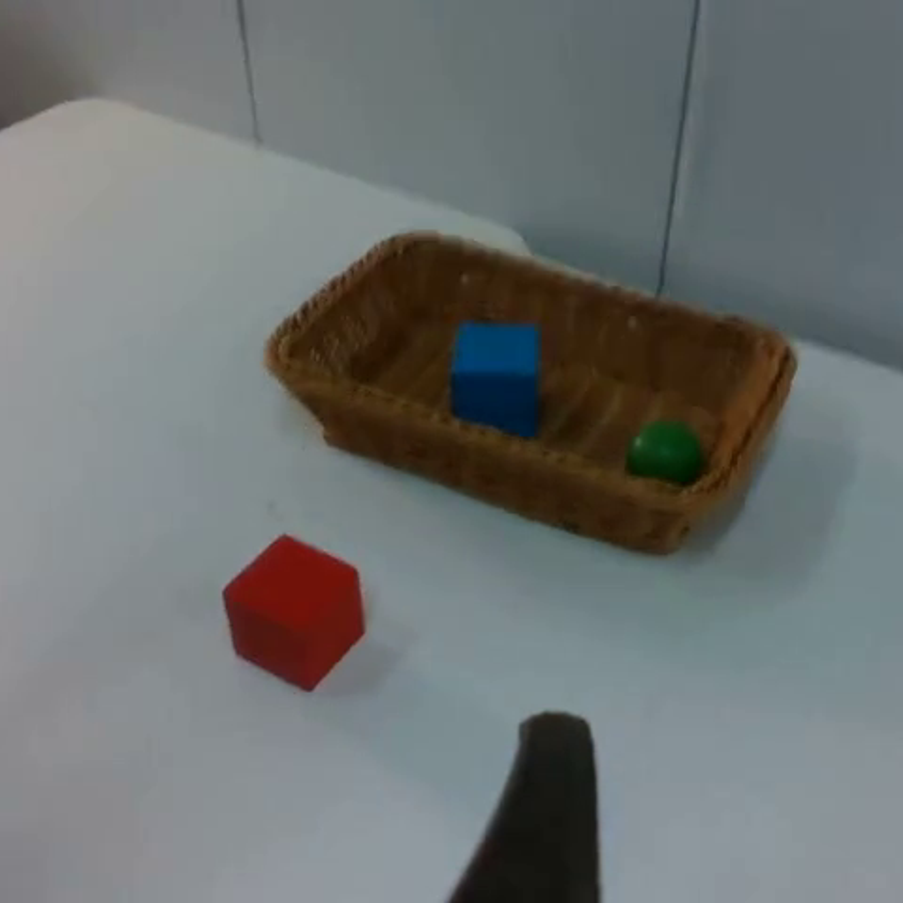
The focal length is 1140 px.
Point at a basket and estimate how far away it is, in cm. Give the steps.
Pixel: (631, 358)
Edge pixels: (288, 320), (754, 454)
Apparent size = √((754 − 288)² + (454 − 320)²) = 485 px
Real size ≈ 30.2 cm
Depth = focal length × real size / apparent size = 1140 × 30.2 / 485 = 71.0 cm
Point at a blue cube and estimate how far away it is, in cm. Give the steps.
Pixel: (493, 380)
Edge pixels: (452, 380), (538, 380)
Apparent size = 538 − 452 = 86 px
Real size ≈ 5.2 cm
Depth = focal length × real size / apparent size = 1140 × 5.2 / 86 = 68.9 cm
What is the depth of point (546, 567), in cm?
64.9
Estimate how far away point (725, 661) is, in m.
0.60
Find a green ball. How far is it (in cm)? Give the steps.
Pixel: (665, 452)
Edge pixels: (631, 444), (703, 457)
Apparent size = √((703 − 631)² + (457 − 444)²) = 73 px
Real size ≈ 4.1 cm
Depth = focal length × real size / apparent size = 1140 × 4.1 / 73 = 64.0 cm
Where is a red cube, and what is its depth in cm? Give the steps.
Pixel: (292, 606)
Edge pixels: (250, 660), (340, 560)
Apparent size = √((340 − 250)² + (660 − 560)²) = 135 px
Real size ≈ 6.9 cm
Depth = focal length × real size / apparent size = 1140 × 6.9 / 135 = 58.3 cm
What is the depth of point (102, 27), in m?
1.03
